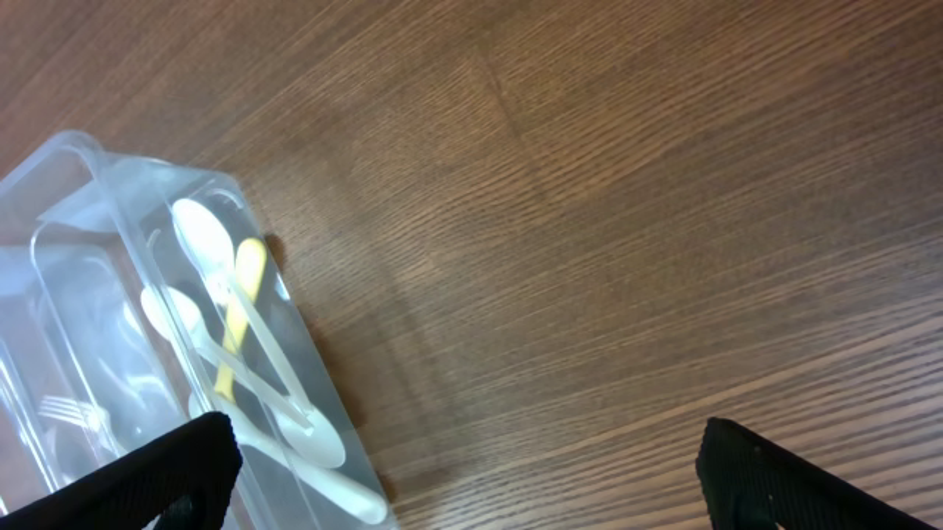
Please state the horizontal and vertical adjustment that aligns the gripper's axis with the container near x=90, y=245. In the gripper frame, pointing the fingers straight at the container near x=90, y=245 calls for a shift of 28.8 centimeters to the left and 6.5 centimeters down.
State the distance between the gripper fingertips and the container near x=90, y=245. Distance from the claw tips to the container is estimated at 39.2 centimeters.
